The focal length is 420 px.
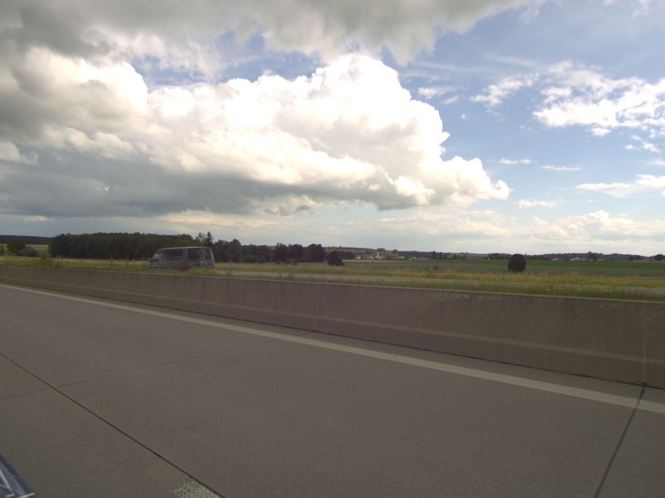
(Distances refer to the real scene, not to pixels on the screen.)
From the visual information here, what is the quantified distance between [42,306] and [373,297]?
10.3 metres

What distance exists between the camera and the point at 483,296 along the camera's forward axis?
5986 millimetres

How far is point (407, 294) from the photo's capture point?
6.79 meters

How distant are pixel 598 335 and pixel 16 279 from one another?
85.5ft

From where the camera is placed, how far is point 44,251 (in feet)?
76.1

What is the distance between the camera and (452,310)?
628 centimetres

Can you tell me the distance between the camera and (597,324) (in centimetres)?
505

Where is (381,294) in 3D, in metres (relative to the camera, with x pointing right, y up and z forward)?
(0.83, -0.74, 7.14)

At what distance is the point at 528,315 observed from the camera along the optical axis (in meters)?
5.60

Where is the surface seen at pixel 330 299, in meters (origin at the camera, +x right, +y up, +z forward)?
(-0.04, -0.91, 7.80)

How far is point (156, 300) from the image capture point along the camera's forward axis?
1197 centimetres

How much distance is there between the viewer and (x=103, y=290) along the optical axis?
14.6 metres

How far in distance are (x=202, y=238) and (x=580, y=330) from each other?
988 centimetres

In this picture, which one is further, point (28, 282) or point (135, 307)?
point (28, 282)

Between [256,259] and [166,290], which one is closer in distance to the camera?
[166,290]

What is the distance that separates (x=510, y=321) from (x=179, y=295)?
8.62m

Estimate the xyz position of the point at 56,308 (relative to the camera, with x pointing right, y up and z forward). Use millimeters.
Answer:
(-7754, -1621, 11778)

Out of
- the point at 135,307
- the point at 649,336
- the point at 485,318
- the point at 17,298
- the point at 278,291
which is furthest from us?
the point at 17,298

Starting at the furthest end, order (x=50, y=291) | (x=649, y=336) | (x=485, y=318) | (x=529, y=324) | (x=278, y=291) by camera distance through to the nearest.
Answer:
(x=50, y=291), (x=278, y=291), (x=485, y=318), (x=529, y=324), (x=649, y=336)

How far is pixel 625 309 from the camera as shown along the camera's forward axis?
493 cm

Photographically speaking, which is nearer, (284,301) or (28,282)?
(284,301)

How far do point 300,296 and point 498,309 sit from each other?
379 cm

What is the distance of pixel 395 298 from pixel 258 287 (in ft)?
11.6
